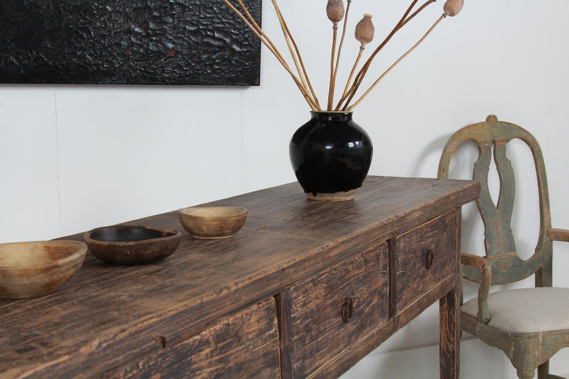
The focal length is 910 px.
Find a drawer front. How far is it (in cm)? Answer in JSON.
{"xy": [424, 257], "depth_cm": 235.2}
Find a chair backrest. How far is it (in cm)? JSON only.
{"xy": [504, 205], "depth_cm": 330.9}
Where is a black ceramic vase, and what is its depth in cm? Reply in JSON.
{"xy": [330, 156], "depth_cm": 227.3}
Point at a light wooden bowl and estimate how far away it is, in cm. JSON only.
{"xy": [212, 221], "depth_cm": 190.1}
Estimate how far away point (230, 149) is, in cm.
297.2
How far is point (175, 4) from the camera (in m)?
2.700
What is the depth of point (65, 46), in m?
2.503
